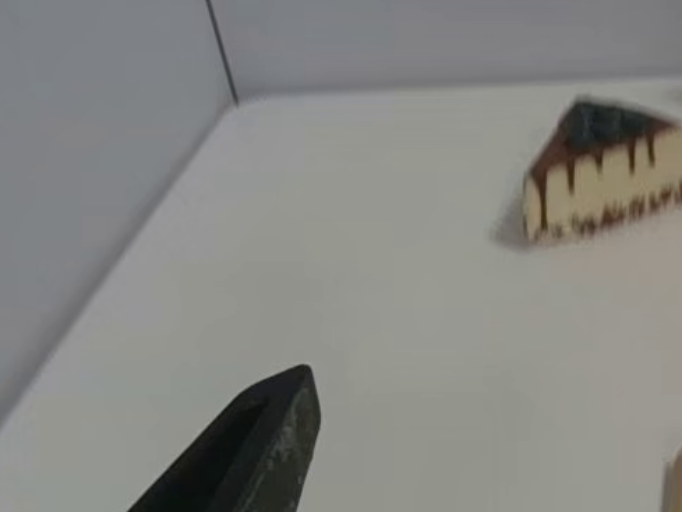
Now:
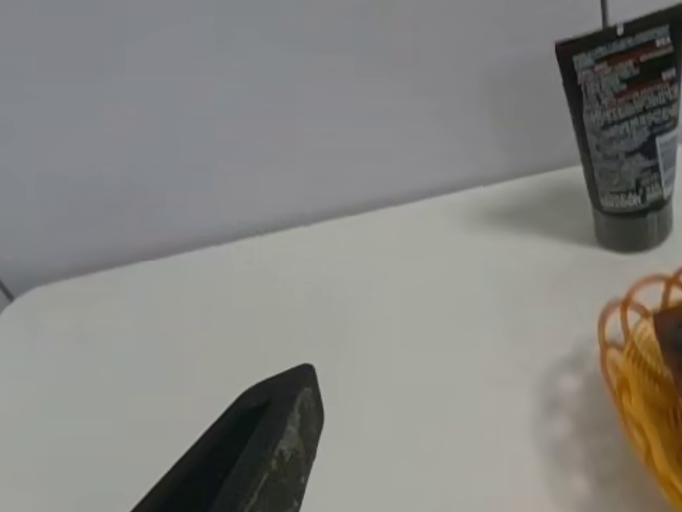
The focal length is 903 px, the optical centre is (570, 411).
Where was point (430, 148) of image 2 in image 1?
[637, 28]
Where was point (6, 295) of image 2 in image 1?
[233, 96]
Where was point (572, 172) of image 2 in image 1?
out of view
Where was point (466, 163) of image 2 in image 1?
[667, 51]
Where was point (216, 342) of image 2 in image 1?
[410, 148]
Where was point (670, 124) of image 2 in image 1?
out of view
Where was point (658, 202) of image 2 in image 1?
out of view
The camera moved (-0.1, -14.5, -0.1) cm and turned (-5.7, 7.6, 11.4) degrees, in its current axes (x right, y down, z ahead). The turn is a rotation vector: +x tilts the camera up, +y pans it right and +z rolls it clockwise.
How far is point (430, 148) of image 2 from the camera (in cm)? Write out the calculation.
Match in image 1: (637, 28)
Lens distortion: small
With the camera's turn undone = (637, 28) rotated by (5.7, -7.6, -11.4) degrees = (428, -79)
Parallax in y = -79 - 148 = -227 px
Pixels from centre = -79 - 411 = -490 px
Depth = (focal length × move down - pixels from centre × move ahead) / parallax = (903 × (-14.5) - (-490) × (-0.1)) / (-227) = (-13093.5 - 49) / (-227) = -13142.5 / (-227) = 57.9 cm
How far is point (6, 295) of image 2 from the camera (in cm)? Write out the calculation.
Match in image 1: (233, 96)
Lens distortion: too large to triangulate
Depth ≈ 57.5 cm
